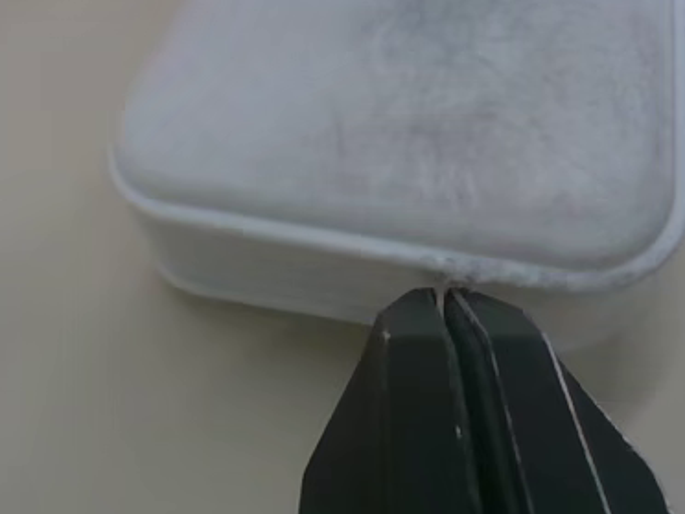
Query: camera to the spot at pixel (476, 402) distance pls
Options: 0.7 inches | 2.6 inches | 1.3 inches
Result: 2.6 inches
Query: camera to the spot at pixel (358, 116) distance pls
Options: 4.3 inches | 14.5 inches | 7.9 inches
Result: 4.3 inches
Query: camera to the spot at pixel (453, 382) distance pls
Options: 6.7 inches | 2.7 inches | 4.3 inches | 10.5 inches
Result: 2.7 inches
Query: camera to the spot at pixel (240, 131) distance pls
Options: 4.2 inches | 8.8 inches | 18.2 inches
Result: 4.2 inches
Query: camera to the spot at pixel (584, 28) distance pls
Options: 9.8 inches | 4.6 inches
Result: 4.6 inches
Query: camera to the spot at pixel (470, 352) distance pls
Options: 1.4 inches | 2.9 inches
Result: 2.9 inches
